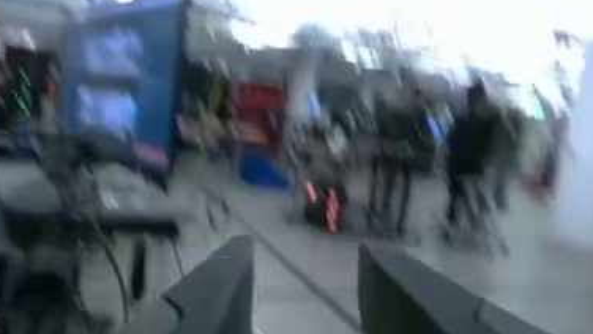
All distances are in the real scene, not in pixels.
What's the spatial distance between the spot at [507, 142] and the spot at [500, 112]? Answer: Approximately 0.35 metres.
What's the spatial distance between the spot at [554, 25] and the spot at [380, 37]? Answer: Approximately 1.79 metres.
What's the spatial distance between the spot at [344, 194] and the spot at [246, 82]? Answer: Approximately 1.70 metres.
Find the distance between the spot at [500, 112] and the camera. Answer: Depth: 5.65 metres.
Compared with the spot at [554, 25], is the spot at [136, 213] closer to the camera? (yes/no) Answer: Yes.
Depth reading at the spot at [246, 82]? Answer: The depth is 5.87 metres.
